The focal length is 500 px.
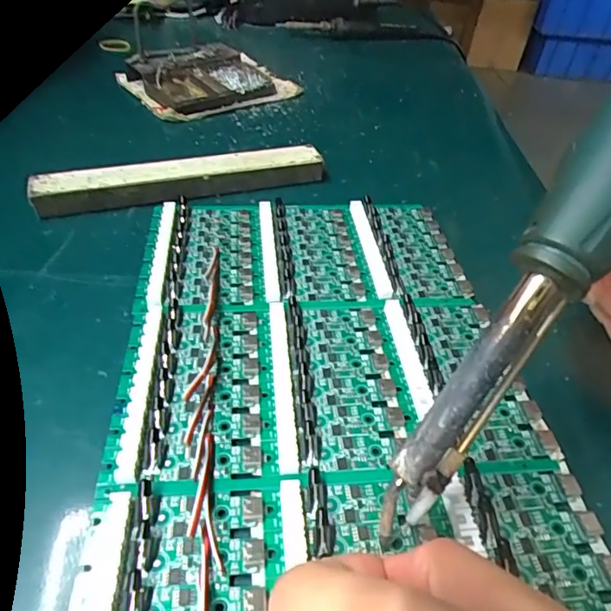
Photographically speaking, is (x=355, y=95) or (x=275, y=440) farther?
(x=355, y=95)

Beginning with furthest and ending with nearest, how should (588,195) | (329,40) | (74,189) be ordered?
(329,40), (74,189), (588,195)

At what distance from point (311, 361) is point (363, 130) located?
0.966 feet

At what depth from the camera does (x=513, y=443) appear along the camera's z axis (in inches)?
8.57

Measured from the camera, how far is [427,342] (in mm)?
259

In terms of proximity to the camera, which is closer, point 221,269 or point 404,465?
point 404,465

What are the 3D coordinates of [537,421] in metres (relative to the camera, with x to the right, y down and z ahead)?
(0.106, 0.053, 0.227)

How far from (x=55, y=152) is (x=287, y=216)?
0.258 metres

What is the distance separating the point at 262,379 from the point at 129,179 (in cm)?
18.3

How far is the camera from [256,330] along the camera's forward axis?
260 millimetres

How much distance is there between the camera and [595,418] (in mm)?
230

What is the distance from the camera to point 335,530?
18.6 centimetres

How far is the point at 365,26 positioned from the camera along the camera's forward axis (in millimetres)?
663

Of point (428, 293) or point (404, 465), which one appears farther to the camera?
point (428, 293)

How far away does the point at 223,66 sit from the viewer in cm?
51.4

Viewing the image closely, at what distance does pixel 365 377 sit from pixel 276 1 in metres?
0.620

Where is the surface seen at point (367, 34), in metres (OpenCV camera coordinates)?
(0.082, -0.360, 0.660)

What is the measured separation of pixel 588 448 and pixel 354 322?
0.123 m

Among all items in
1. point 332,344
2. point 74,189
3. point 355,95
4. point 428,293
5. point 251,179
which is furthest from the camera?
point 355,95

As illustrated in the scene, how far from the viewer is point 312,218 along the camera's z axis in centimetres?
34.1

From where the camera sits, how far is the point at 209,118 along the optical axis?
453mm

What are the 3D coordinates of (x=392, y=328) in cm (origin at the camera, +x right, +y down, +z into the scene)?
(4.6, 1.2, 26.5)

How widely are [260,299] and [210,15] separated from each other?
1.904 ft
